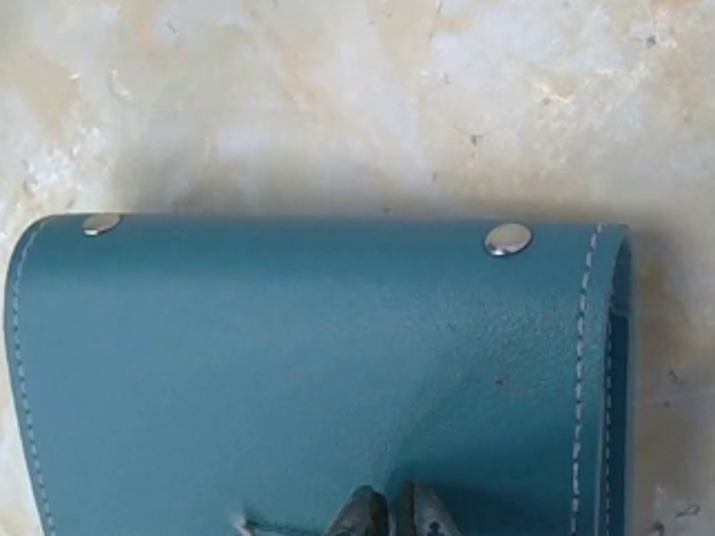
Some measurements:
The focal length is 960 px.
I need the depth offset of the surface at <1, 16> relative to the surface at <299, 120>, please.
About 0.031 metres.

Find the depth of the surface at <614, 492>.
About 0.140 metres.

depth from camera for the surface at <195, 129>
About 0.180 metres.

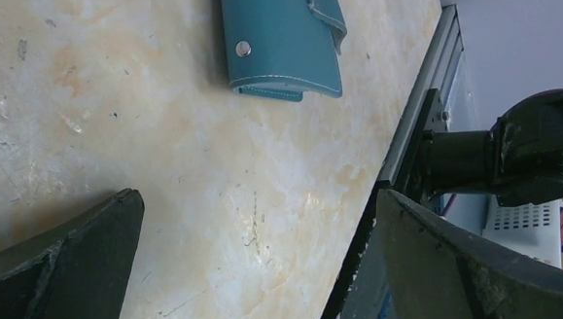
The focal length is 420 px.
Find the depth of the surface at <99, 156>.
About 0.141 metres.

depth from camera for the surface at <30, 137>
About 0.121 metres.

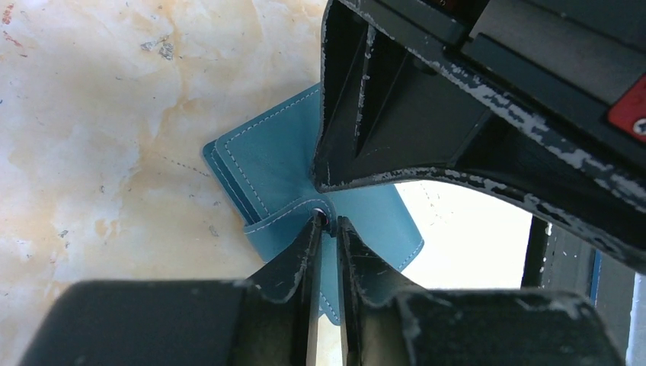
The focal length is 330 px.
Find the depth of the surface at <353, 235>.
About 0.117 metres.

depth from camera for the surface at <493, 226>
About 0.232 metres.

